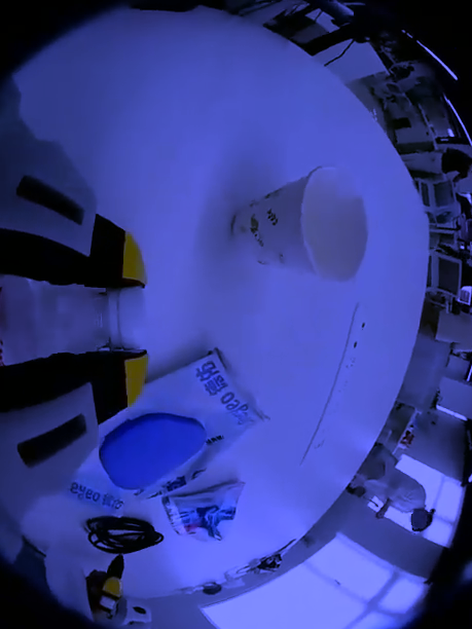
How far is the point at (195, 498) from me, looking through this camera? Approximately 18 cm
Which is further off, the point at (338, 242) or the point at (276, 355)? The point at (276, 355)
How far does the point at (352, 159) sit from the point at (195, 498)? Approximately 51 cm
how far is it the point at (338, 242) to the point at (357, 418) Approximately 46 cm
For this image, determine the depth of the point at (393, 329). Approximately 41 cm
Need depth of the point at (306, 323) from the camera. Approximately 23 cm
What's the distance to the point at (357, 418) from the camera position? Approximately 41 cm
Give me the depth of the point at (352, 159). Approximately 23 cm
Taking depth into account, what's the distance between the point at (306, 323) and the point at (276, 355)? Approximately 5 cm
